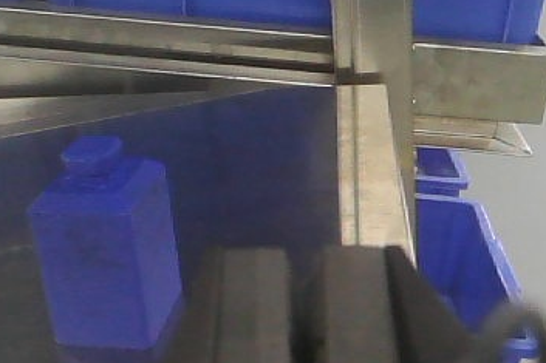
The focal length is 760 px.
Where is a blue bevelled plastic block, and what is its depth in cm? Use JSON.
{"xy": [104, 224], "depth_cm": 30.6}
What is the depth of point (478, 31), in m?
0.67
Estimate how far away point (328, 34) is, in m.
0.65
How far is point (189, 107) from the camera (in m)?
0.59
